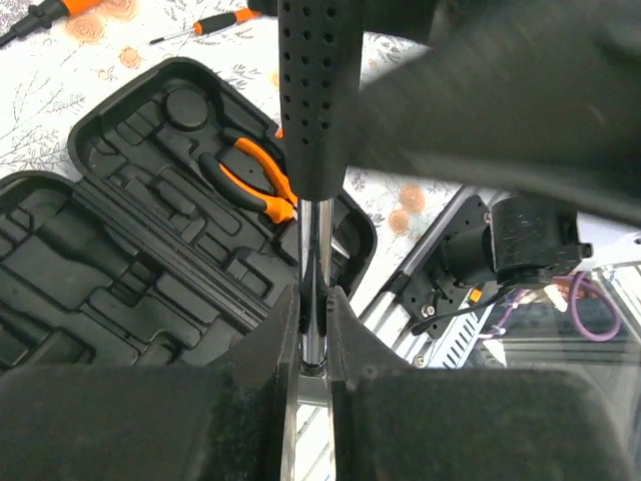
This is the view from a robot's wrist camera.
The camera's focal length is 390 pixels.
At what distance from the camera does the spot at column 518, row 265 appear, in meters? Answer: ~0.352 m
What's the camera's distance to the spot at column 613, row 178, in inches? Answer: ~2.6 in
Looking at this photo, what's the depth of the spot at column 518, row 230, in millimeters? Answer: ~357 mm
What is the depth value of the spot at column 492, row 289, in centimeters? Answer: ~48.2 cm
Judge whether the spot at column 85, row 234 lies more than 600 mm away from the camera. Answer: no
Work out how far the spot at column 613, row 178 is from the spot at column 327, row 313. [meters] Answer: ~0.082 m
